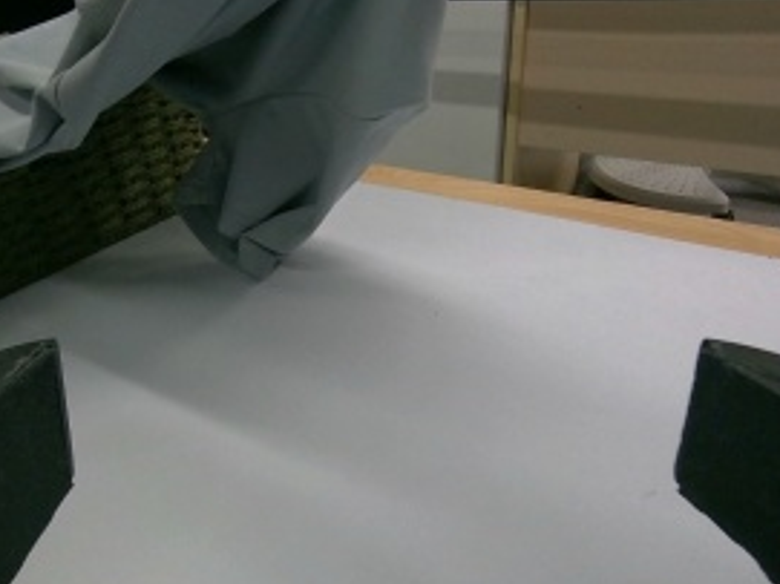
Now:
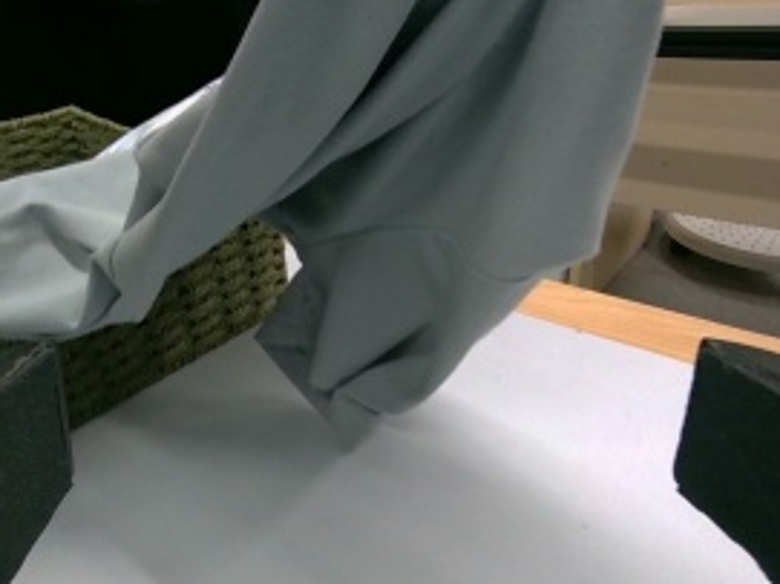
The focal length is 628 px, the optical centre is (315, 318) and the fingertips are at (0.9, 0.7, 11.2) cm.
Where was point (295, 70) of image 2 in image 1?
out of view
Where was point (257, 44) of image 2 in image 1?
out of view
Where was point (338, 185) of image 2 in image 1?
[241, 60]
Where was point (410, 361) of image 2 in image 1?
[302, 209]
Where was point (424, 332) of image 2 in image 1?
[312, 185]
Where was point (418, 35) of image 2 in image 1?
out of view
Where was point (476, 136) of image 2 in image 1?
[345, 19]
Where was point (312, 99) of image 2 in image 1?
out of view
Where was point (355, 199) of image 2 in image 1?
[253, 71]
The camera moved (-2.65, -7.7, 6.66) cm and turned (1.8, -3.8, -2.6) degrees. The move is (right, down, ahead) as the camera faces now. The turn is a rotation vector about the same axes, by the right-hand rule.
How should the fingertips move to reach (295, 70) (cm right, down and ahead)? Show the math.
Same point in image 1: out of view, so can't triangulate
Depth by eye: about 20.3 cm
Right of the camera = (x - centre x) * depth / focal length = (295 - 315) * 20.3 / 628 = -0.6 cm
Down from the camera = (y - centre y) * depth / focal length = (70 - 318) * 20.3 / 628 = -8.0 cm
From the fingertips = (right, down, depth) - fingertips = (-0.6, -8.0, 20.3) - (0.9, 0.7, 11.2) = (-1.5, -8.7, 9.1) cm
Between the fingers? no
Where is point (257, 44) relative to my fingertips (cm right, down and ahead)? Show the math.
Same point in image 1: out of view, so can't triangulate
Depth by eye: about 19.7 cm
Right of the camera = (x - centre x) * depth / focal length = (257 - 315) * 19.7 / 628 = -1.8 cm
Down from the camera = (y - centre y) * depth / focal length = (44 - 318) * 19.7 / 628 = -8.6 cm
From the fingertips = (right, down, depth) - fingertips = (-1.8, -8.6, 19.7) - (0.9, 0.7, 11.2) = (-2.7, -9.3, 8.5) cm
Between the fingers? no
